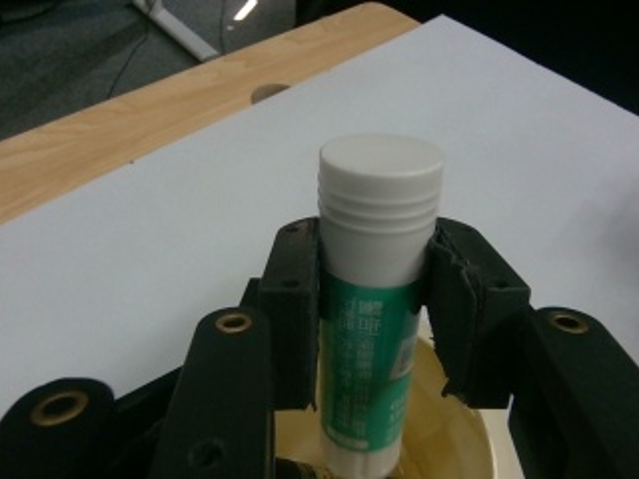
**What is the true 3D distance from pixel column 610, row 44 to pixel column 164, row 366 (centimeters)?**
82.4 cm

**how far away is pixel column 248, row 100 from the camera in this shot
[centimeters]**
39.5 cm

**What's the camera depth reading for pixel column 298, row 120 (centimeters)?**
35.2 cm

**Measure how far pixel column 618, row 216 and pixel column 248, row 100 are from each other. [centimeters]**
32.3 cm

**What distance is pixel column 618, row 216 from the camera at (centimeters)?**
32.9 cm

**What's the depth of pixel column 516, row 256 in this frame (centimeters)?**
29.2 cm

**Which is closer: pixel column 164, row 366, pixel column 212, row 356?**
pixel column 212, row 356

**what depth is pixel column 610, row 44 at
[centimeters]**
69.2 cm

